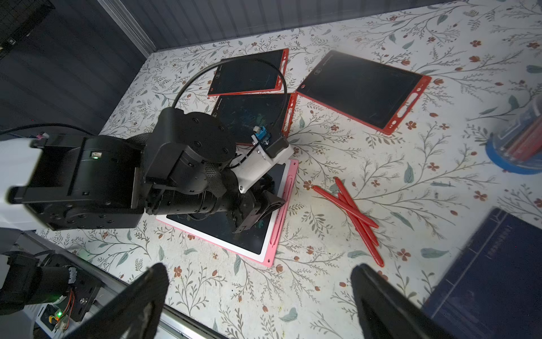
required vertical gripper shift to the dark blue book, wrist frame ... 5.4 inches down
lateral correction for the dark blue book ... right
the dark blue book axial distance ahead of gripper ... 2.7 inches
